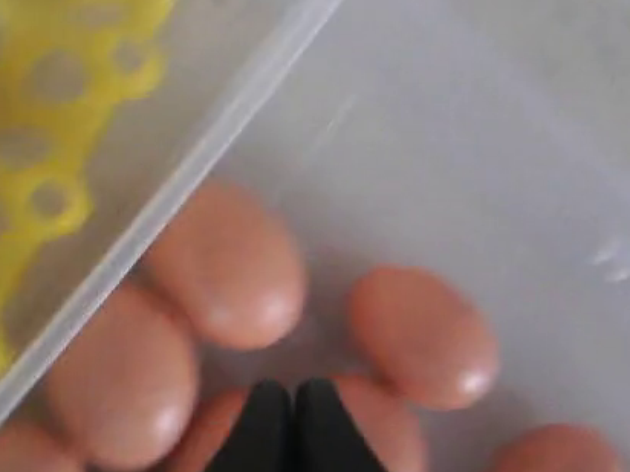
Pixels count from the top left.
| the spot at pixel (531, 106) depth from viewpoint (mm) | 305 |
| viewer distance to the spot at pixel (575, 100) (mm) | 313 |
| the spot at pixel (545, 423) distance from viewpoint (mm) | 317 |
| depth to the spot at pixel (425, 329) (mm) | 247 |
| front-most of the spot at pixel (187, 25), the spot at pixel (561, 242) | spot at pixel (187, 25) |
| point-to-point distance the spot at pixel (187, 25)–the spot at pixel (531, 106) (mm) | 142 |
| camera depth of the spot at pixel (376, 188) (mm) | 281 |
